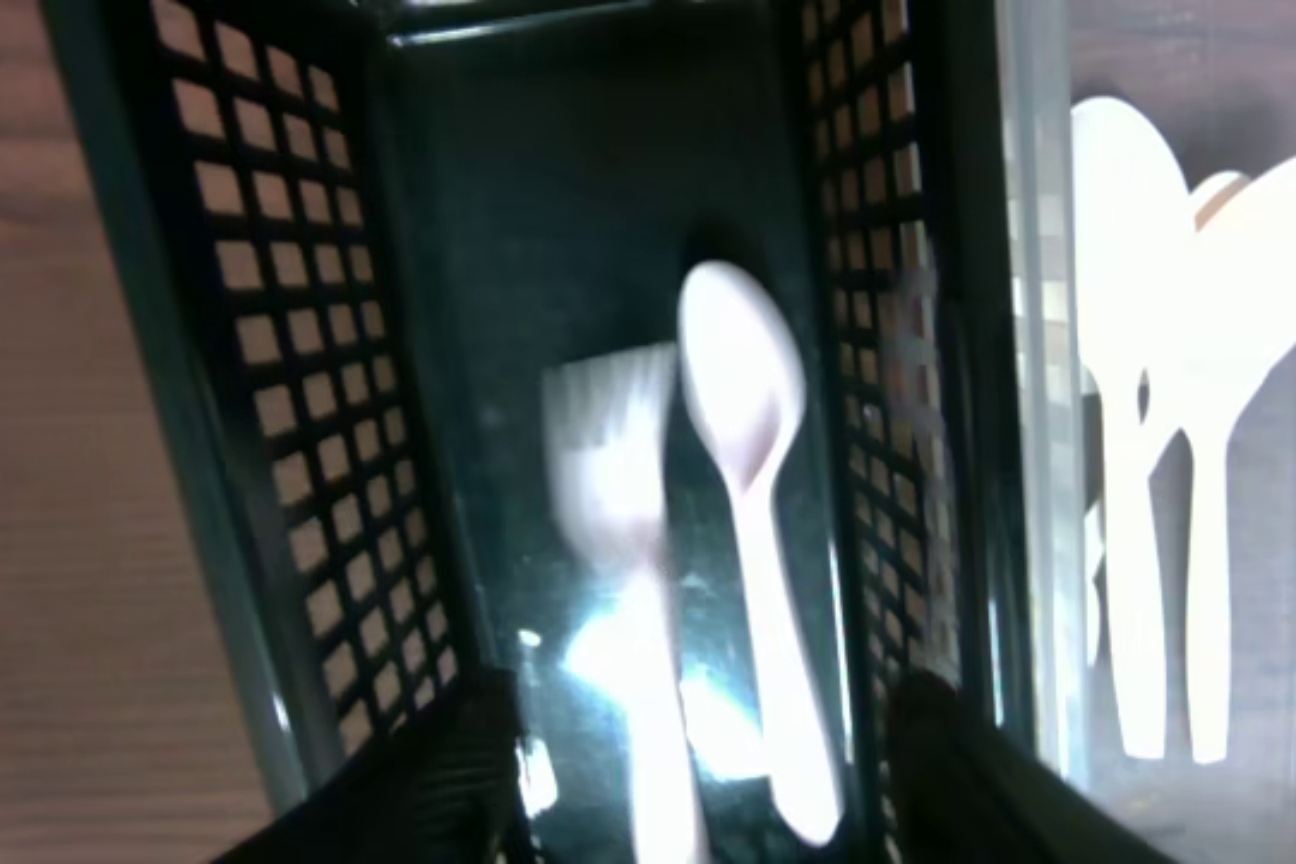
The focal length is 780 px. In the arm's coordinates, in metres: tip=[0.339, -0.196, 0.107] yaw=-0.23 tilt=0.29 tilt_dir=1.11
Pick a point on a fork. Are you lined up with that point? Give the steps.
Fork: pixel (608, 392)
Where the gripper would land: (660, 490)
Error right in the picture ≈ -0.013 m
Error up in the picture ≈ 0.025 m
Picture right, in the arm's axes = (cos(yaw), sin(yaw)) = (cos(-0.23), sin(-0.23)) = (0.974, -0.228)
Picture up, in the arm's axes = (-sin(yaw), cos(yaw)) = (0.228, 0.974)
Move = error right · picture right + error up · picture up = -0.013 · (0.974, -0.228) + 0.025 · (0.228, 0.974) = (-0.007, 0.027) m
Target = tip + move = (0.339, -0.196) + (-0.007, 0.027) = (0.332, -0.169) m
Length of the move = √((-0.007)² + 0.027²) = 0.028 m
Lined up (within 0.02 m)? 0.028 ≥ 0.02, so no
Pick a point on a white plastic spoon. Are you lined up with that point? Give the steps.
White plastic spoon: pixel (1270, 250)
Where the gripper would land: (660, 490)
Error right in the picture ≈ 0.141 m
Error up in the picture ≈ 0.061 m
Picture right, in the arm's axes = (cos(yaw), sin(yaw)) = (cos(-0.23), sin(-0.23)) = (0.974, -0.228)
Picture up, in the arm's axes = (-sin(yaw), cos(yaw)) = (0.228, 0.974)
Move = error right · picture right + error up · picture up = 0.141 · (0.974, -0.228) + 0.061 · (0.228, 0.974) = (0.151, 0.027) m
Target = tip + move = (0.339, -0.196) + (0.151, 0.027) = (0.490, -0.169) m
Length of the move = √(0.151² + 0.027²) = 0.153 m
Lined up (within 0.02 m)? 0.153 ≥ 0.02, so no
